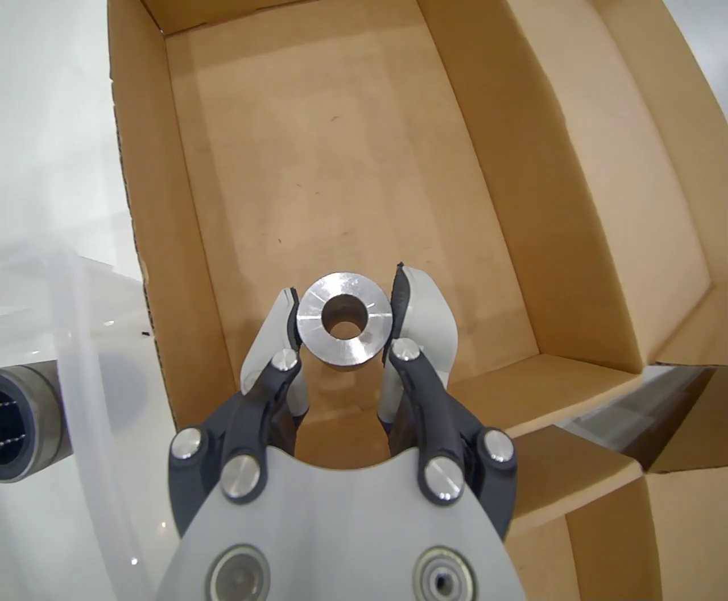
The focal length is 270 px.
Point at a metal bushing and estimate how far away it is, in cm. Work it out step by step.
Position in the image: (350, 291)
Edge pixels: (310, 351), (379, 287)
Apparent size = sqrt((379 - 310)**2 + (351 - 287)**2) = 94 px
Actual size ~ 3.7 cm
Distance from the camera = focal length * actual size / apparent size = 270 * 3.7 / 94 = 10.6 cm
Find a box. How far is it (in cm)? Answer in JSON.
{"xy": [289, 144], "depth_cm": 18.5}
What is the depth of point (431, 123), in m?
0.189
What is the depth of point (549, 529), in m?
0.168
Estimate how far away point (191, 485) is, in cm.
6.0
